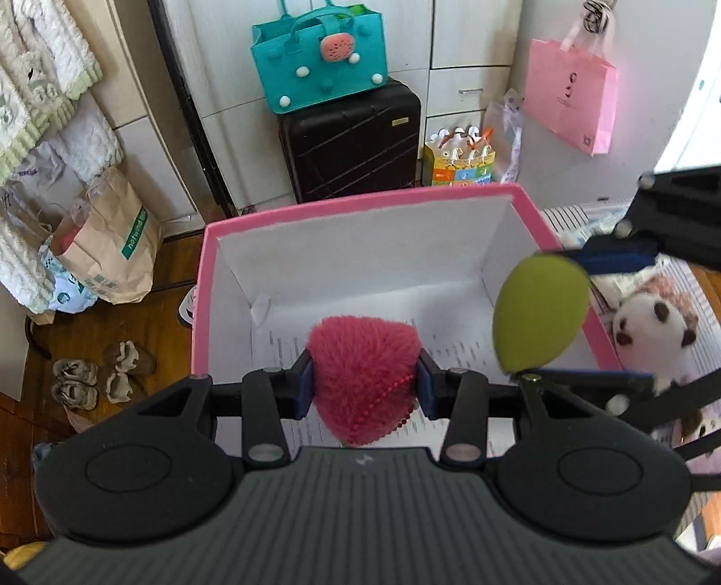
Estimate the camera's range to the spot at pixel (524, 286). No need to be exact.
121 mm
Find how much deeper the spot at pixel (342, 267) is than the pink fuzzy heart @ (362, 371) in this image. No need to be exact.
111 mm
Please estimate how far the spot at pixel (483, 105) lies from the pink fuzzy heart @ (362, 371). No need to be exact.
1241 mm
